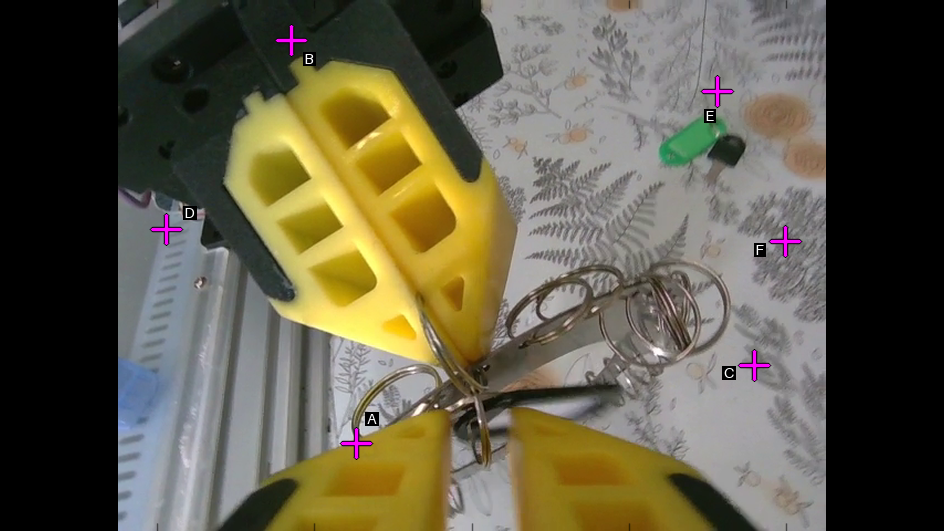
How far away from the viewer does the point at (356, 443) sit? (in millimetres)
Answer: 75 mm
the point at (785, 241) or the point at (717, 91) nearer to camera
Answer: the point at (785, 241)
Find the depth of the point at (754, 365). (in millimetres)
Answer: 217 mm
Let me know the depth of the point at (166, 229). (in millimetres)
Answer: 363 mm
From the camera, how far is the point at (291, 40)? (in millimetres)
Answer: 80 mm
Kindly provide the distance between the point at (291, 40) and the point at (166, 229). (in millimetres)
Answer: 364 mm
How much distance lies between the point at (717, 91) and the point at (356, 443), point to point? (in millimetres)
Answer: 340 mm
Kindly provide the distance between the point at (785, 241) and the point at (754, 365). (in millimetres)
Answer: 78 mm
